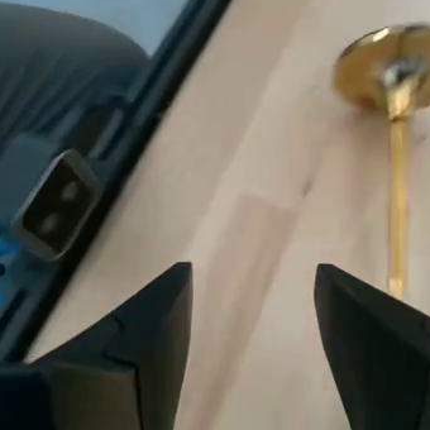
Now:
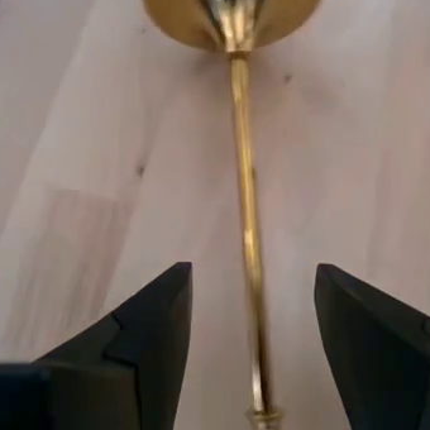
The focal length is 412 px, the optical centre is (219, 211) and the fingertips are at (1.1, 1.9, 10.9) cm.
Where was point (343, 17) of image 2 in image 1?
out of view
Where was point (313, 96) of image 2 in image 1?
out of view
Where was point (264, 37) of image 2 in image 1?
[417, 106]
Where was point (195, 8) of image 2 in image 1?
[371, 82]
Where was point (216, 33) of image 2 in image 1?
[381, 100]
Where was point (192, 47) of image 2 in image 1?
[353, 105]
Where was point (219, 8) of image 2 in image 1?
[390, 84]
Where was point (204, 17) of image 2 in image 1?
[374, 88]
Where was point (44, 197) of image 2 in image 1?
[235, 198]
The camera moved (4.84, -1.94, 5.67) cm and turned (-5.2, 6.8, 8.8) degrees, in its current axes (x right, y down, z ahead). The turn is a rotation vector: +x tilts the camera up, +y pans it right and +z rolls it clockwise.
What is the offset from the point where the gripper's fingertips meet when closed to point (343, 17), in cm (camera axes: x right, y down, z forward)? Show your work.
In image 1: out of view, so can't triangulate
Estimated depth ≈ 19.0 cm
Right of the camera = (x − centre x) × depth / focal length = (343 − 219) × 19.0 / 412 = 5.7 cm
Down from the camera = (y − centre y) × depth / focal length = (17 − 211) × 19.0 / 412 = -8.9 cm
Offset = (right, down, depth) − fingertips = (5.7, -8.9, 19.0) − (1.1, 1.9, 10.9) = (4.6, -10.8, 8.1) cm
If I closed now, would that point be between the fingertips? no
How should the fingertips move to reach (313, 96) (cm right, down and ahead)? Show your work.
In image 1: out of view, so can't triangulate
Estimated depth ≈ 17.7 cm
Right of the camera = (x − centre x) × depth / focal length = (313 − 219) × 17.7 / 412 = 4.0 cm
Down from the camera = (y − centre y) × depth / focal length = (96 − 211) × 17.7 / 412 = -4.9 cm
Offset = (right, down, depth) − fingertips = (4.0, -4.9, 17.7) − (1.1, 1.9, 10.9) = (2.9, -6.8, 6.8) cm
If I closed now, would that point be between the fingertips? no
